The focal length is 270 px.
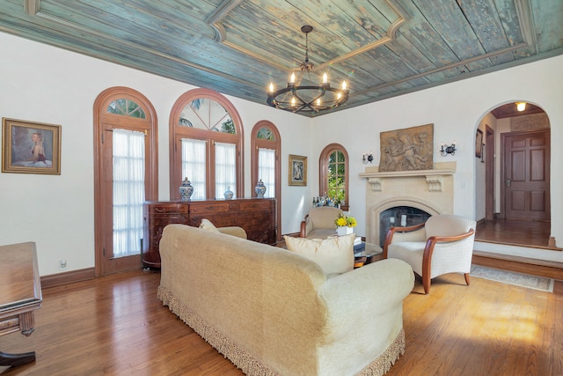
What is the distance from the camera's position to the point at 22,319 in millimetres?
1155

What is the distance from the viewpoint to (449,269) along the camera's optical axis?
3.41 metres

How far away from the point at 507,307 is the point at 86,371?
3816 millimetres

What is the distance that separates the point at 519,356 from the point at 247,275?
2.13m

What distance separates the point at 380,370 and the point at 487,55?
4.30m

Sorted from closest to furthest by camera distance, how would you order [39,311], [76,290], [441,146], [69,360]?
[69,360] < [39,311] < [76,290] < [441,146]

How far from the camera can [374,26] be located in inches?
124

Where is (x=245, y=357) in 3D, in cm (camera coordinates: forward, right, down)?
(184, -24, 114)

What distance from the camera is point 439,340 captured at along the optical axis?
2266mm

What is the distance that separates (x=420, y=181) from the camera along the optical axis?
5062 millimetres

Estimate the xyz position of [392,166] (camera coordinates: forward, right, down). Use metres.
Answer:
(5.43, 2.22, -0.42)

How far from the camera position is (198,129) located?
4875 mm

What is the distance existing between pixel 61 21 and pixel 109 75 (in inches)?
36.4

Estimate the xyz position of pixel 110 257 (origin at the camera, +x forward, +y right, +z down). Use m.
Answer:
(3.95, -2.48, 1.01)

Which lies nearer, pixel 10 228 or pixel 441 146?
pixel 10 228

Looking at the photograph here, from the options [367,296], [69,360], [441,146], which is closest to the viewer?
[367,296]

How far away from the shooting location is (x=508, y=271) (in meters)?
3.99

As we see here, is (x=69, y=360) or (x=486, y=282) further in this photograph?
(x=486, y=282)

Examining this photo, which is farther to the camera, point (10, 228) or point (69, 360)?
point (10, 228)

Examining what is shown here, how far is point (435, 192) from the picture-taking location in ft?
15.9

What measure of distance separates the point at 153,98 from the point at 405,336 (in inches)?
179

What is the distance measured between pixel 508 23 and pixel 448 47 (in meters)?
0.64

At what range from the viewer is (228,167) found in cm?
532
